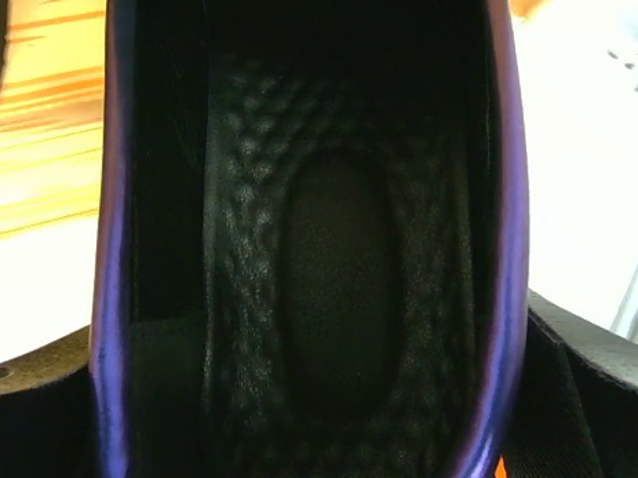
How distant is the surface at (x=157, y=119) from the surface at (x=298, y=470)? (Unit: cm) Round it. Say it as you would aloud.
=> Eight centimetres.
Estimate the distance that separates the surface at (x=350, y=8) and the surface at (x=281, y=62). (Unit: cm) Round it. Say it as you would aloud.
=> Two centimetres.
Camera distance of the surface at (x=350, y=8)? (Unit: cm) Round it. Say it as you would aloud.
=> Thirteen centimetres.
